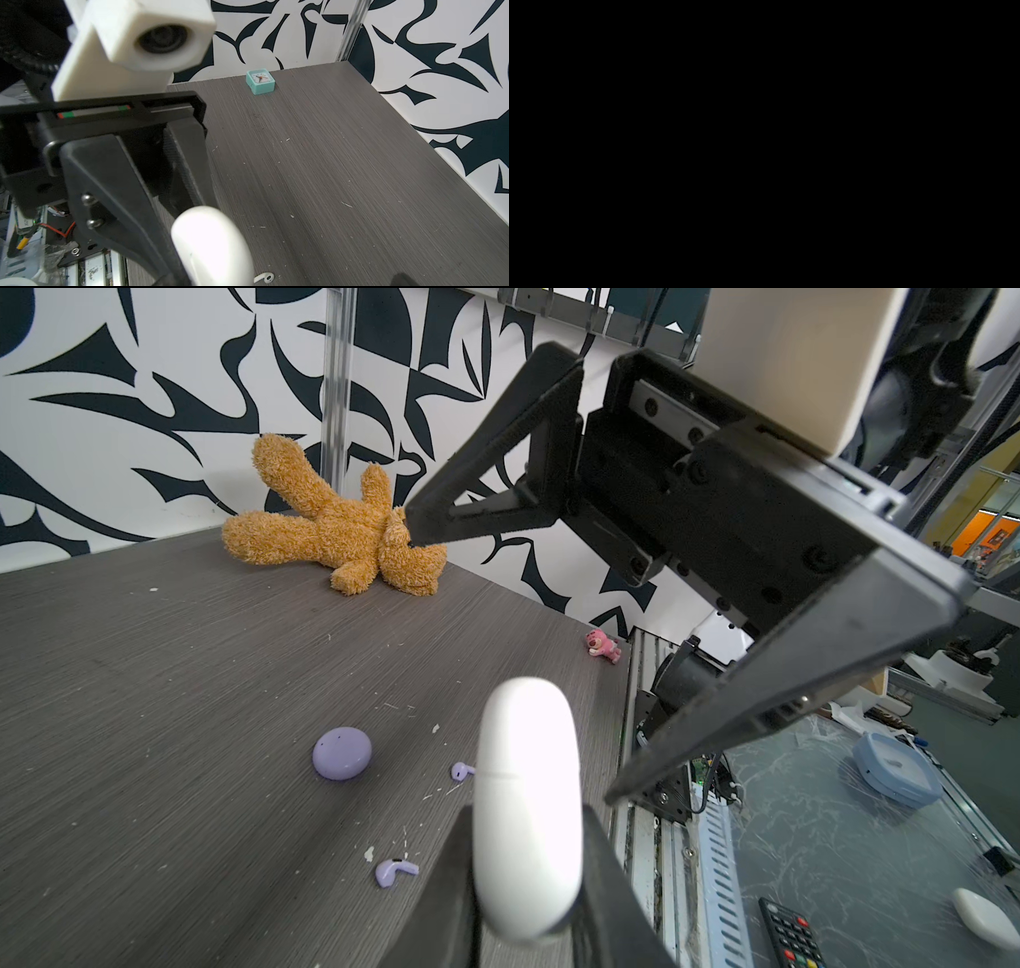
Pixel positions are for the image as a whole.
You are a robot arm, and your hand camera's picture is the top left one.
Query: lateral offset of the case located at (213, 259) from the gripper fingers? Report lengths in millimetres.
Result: 29 millimetres to the left
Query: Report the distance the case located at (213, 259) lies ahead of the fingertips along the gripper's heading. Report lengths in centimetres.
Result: 0.6 centimetres
